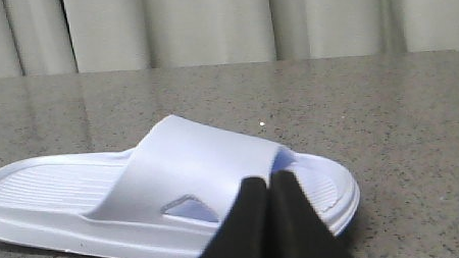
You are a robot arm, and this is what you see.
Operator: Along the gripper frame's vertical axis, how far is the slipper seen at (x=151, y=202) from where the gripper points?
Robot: Down: 0.086 m.
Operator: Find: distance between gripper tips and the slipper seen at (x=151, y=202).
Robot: Approx. 0.166 m.
